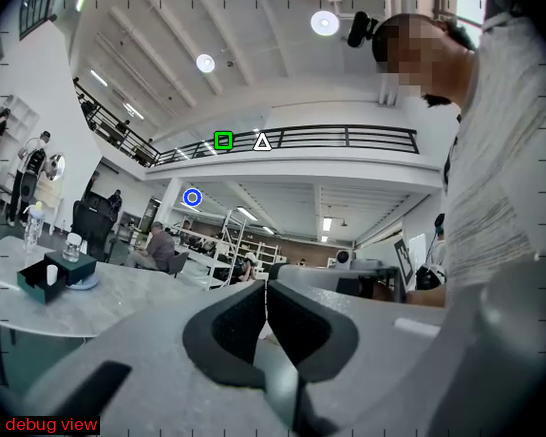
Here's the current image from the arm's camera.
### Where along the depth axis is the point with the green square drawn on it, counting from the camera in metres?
3.59 meters

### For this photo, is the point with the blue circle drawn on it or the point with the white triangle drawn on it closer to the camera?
The point with the white triangle drawn on it

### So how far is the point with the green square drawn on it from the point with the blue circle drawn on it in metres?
2.67 meters

